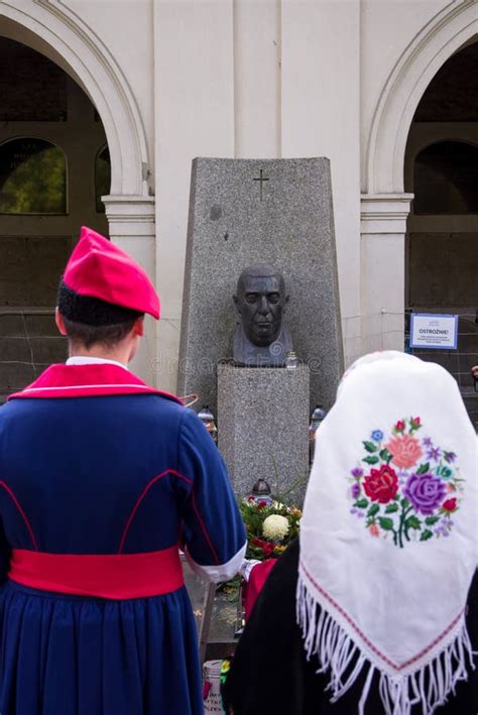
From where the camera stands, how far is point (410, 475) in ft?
6.18

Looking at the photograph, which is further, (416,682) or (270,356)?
(270,356)

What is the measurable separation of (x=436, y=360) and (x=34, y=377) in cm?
554

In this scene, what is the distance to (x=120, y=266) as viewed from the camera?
6.75 feet

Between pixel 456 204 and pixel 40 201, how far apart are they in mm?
6676

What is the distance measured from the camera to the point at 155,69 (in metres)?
8.00

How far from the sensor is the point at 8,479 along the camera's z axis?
206cm

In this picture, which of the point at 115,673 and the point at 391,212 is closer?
the point at 115,673

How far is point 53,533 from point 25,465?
168mm

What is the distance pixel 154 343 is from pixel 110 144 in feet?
5.90

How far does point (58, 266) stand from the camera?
1436cm

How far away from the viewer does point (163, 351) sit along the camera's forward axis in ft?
26.3

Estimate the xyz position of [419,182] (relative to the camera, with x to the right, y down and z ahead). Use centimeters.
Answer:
(292, -285, 1483)

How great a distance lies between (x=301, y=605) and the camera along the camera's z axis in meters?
1.91

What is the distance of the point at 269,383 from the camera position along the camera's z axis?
5965 mm

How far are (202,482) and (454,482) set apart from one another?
0.56 metres

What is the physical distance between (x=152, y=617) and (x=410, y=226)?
13.3 meters

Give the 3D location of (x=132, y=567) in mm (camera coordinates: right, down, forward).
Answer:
(-242, 476, 2076)

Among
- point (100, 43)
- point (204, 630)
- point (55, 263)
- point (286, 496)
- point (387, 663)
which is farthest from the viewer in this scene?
point (55, 263)

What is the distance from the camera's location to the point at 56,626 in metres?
2.05

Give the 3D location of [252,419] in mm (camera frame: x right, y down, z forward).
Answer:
(89, 402, 5977)

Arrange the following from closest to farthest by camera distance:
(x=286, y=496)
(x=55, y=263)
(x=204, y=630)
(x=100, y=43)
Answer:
(x=204, y=630) < (x=286, y=496) < (x=100, y=43) < (x=55, y=263)
